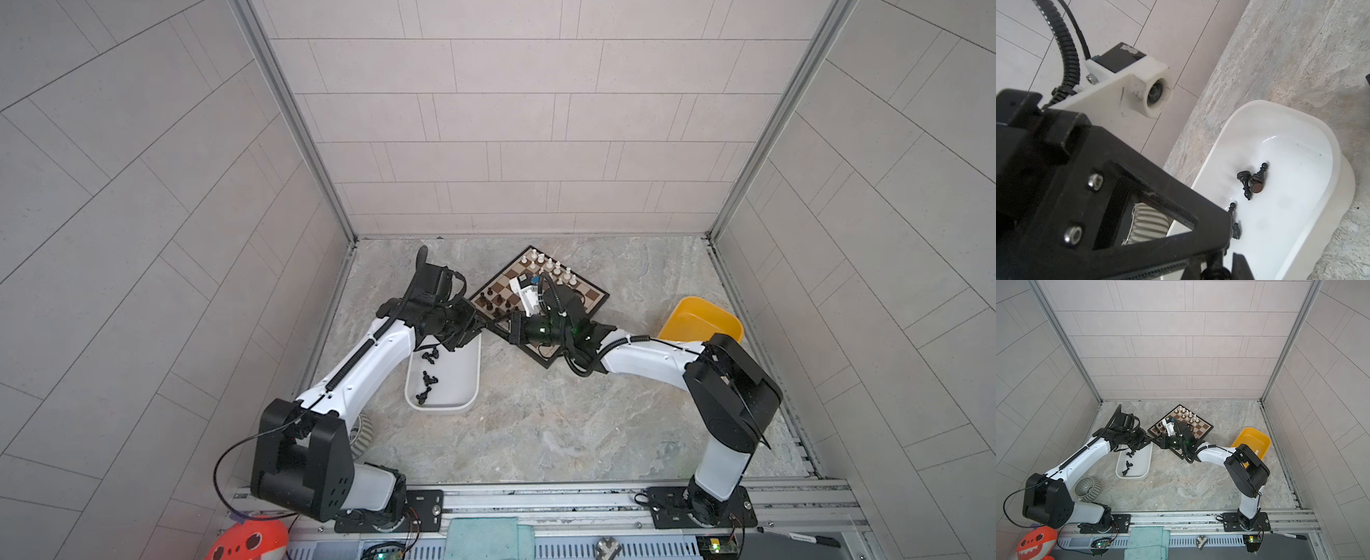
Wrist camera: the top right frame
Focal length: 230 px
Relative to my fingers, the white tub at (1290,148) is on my right.
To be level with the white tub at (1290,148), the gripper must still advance 7.4 inches.
